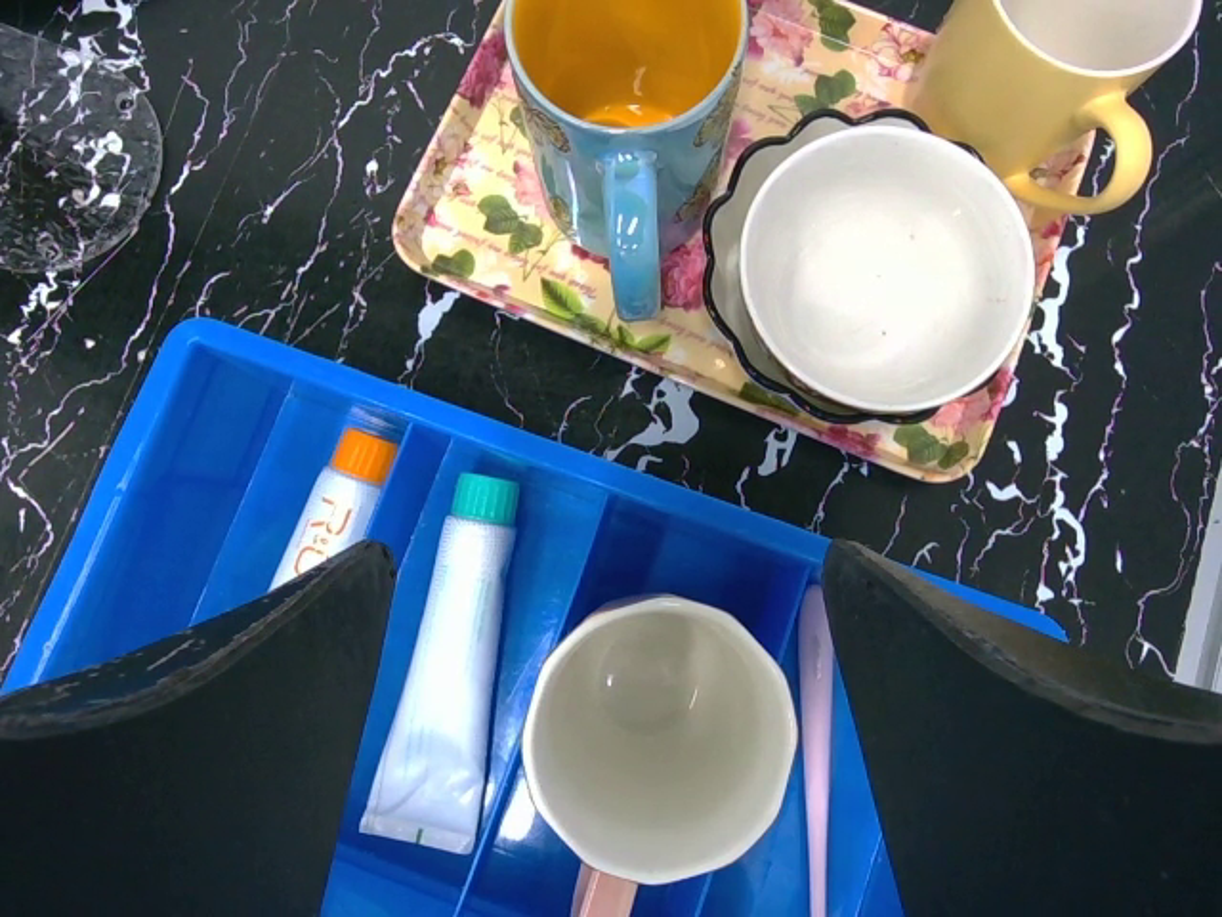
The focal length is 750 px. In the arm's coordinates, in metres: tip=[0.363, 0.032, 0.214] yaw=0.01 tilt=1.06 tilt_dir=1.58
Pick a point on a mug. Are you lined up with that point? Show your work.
Mug: at (1024, 75)
Going straight down, the gripper lands at: (613, 591)
Gap right in the image: about 0.157 m
Gap up in the image: about 0.188 m
Image right, in the arm's axes = (cos(yaw), sin(yaw)) = (cos(0.01), sin(0.01)) = (1.000, 0.010)
Image up, in the arm's axes = (-sin(yaw), cos(yaw)) = (-0.010, 1.000)
Move = gap right * image right + gap up * image up = 0.157 * (1.000, 0.010) + 0.188 * (-0.010, 1.000) = (0.155, 0.190) m
Goal = tip + move = (0.363, 0.032) + (0.155, 0.190) = (0.518, 0.222) m
Distance to move = sqrt(0.155^2 + 0.190^2) = 0.245 m
Lined up (within 0.02 m)? 0.245 >= 0.02, so no
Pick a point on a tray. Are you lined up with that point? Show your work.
Tray: at (821, 52)
Going straight down, the gripper lands at: (613, 591)
Gap right in the image: about 0.109 m
Gap up in the image: about 0.270 m
Image right, in the arm's axes = (cos(yaw), sin(yaw)) = (cos(0.01), sin(0.01)) = (1.000, 0.010)
Image up, in the arm's axes = (-sin(yaw), cos(yaw)) = (-0.010, 1.000)
Move = gap right * image right + gap up * image up = 0.109 * (1.000, 0.010) + 0.270 * (-0.010, 1.000) = (0.106, 0.271) m
Goal = tip + move = (0.363, 0.032) + (0.106, 0.271) = (0.469, 0.303) m
Distance to move = sqrt(0.106^2 + 0.271^2) = 0.291 m
Lined up (within 0.02 m)? 0.291 >= 0.02, so no
